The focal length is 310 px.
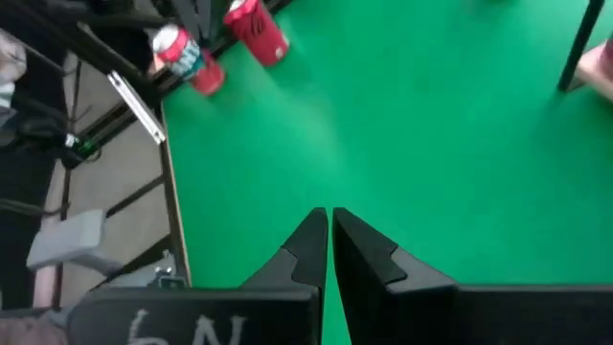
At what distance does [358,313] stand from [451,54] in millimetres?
419

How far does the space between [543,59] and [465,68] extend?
79 mm

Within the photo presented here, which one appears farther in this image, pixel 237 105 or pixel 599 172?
pixel 237 105

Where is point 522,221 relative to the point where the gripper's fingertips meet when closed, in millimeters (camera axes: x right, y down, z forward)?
(203, 30, 193)

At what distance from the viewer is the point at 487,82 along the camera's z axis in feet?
1.207

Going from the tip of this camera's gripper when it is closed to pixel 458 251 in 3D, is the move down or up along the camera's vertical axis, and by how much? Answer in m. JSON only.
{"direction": "down", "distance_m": 0.063}

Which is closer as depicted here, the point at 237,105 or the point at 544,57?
the point at 544,57

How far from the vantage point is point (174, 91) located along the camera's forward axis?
2.174ft

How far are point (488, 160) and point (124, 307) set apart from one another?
37.3 cm

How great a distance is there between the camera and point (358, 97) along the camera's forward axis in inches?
17.47

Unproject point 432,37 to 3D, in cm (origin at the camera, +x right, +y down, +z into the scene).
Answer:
(17.6, -18.4, 42.6)

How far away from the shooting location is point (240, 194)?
0.472m

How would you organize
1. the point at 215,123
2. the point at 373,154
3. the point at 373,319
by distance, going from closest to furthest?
the point at 373,319
the point at 373,154
the point at 215,123

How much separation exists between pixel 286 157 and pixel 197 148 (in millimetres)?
193

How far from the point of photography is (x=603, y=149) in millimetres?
294

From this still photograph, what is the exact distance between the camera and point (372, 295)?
6.3 cm

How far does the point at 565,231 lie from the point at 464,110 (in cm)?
16.1

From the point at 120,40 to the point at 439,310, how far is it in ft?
2.359

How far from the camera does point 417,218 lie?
34.6 cm

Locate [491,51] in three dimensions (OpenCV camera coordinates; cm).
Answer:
(23.1, -14.9, 38.0)

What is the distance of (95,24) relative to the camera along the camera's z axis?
0.502 meters

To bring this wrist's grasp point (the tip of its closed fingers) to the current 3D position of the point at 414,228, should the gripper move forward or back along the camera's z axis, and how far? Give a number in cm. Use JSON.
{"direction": "forward", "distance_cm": 23.4}

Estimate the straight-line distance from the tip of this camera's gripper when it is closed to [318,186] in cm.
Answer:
30.7

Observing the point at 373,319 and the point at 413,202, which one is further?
the point at 413,202

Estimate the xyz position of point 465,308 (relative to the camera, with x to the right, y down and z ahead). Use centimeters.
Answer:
(1.9, 1.6, 3.6)

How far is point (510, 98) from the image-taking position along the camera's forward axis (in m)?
0.350

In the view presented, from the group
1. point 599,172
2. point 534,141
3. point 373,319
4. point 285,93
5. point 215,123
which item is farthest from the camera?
point 215,123
